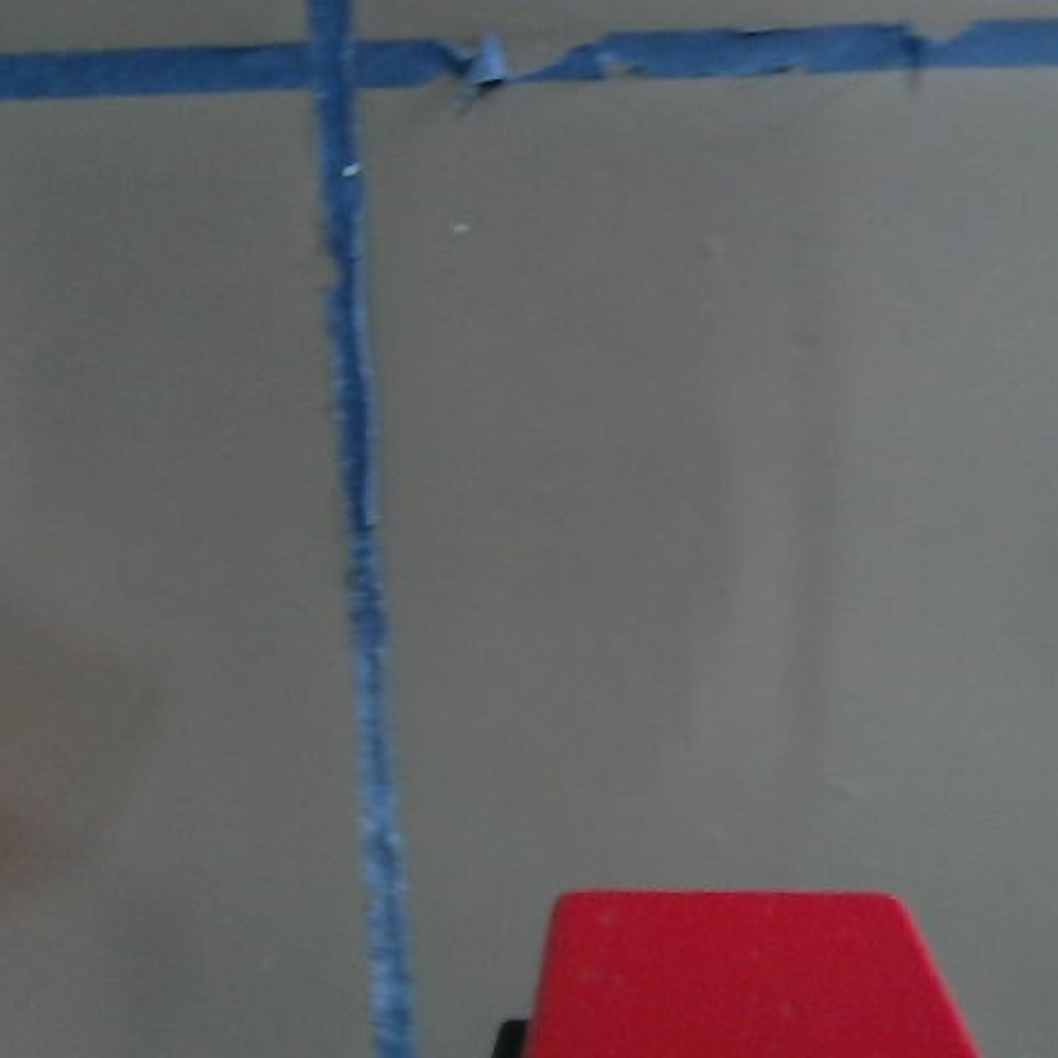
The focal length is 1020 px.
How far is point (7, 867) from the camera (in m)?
0.241
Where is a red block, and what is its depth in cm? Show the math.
Pixel: (653, 975)
Edges: (543, 975), (937, 975)
Size in the image = 937 − 543 = 394 px
Real size ≈ 4.2 cm
Distance = focal length × real size / size in the image = 1020 × 4.2 / 394 = 10.9 cm
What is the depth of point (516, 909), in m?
0.239
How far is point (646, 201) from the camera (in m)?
0.223
